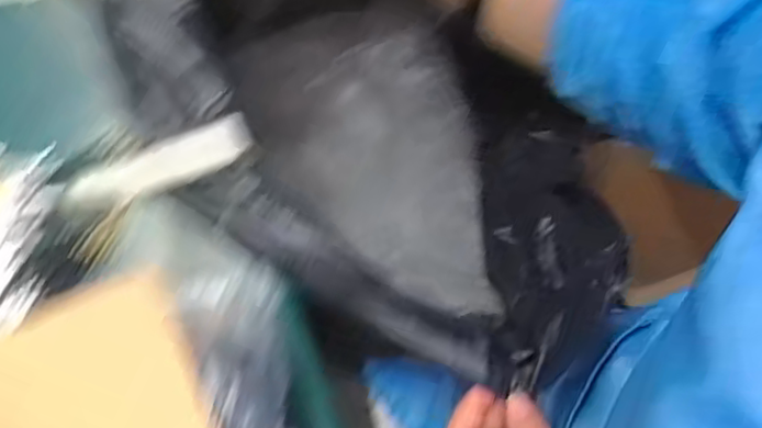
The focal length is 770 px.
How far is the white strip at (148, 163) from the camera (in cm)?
42.6
